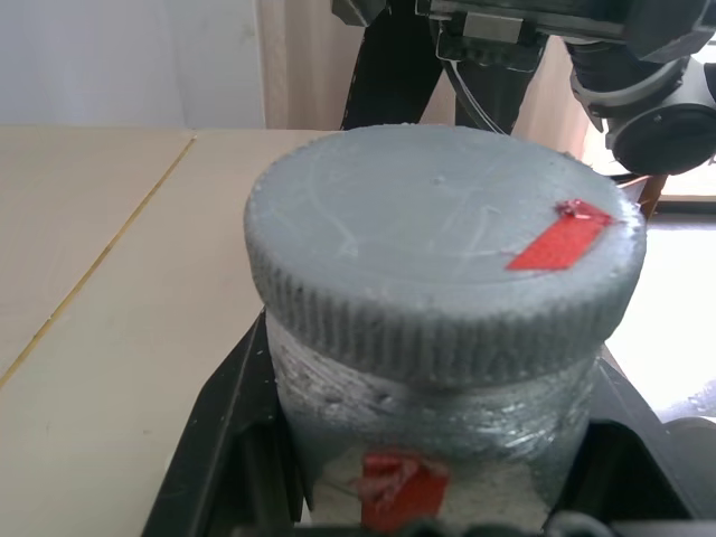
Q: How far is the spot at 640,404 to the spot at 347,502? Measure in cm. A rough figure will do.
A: 4
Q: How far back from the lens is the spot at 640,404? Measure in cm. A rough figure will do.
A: 6
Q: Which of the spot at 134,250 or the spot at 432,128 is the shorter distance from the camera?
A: spot at 432,128
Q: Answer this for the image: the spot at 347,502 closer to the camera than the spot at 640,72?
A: yes
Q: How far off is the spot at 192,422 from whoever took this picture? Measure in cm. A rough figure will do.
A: 6
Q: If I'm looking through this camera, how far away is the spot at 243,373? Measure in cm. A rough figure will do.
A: 7
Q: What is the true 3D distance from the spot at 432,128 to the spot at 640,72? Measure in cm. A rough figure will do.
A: 26
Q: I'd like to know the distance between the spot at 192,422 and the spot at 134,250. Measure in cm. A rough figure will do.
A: 36
